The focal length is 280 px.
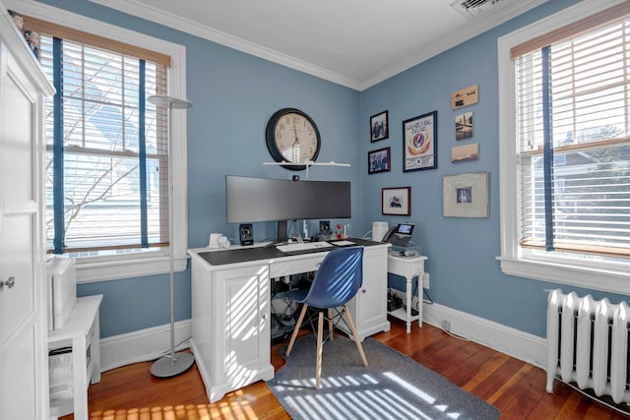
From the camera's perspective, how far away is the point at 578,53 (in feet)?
5.95

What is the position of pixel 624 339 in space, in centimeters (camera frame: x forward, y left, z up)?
(145, -163, -68)

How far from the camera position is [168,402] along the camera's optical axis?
1.62m

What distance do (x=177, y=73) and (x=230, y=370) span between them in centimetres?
220

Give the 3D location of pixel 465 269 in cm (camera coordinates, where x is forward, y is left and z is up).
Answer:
(240, -131, -51)

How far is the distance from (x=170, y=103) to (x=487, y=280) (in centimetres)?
273

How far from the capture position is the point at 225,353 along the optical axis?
1688mm

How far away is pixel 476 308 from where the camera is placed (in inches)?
91.2

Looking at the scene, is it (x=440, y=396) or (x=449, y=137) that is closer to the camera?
(x=440, y=396)

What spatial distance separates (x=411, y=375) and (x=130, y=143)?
2.60 metres

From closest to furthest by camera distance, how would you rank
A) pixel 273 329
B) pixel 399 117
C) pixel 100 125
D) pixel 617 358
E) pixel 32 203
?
pixel 32 203 → pixel 617 358 → pixel 100 125 → pixel 273 329 → pixel 399 117

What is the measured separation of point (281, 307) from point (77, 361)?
151 cm

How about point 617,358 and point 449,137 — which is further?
point 449,137

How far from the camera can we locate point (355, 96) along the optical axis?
337 cm

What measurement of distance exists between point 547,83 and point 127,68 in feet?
9.95

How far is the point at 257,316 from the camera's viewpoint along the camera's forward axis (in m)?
1.79

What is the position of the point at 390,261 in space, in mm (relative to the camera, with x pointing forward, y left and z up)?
(2613, -715, -486)

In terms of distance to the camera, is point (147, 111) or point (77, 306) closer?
point (77, 306)

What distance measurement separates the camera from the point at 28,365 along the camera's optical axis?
0.98m

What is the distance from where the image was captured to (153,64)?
7.03 ft

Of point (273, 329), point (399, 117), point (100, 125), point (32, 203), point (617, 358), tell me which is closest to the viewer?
point (32, 203)

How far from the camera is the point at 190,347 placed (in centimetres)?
223

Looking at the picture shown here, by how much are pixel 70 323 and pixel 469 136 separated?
3044 mm
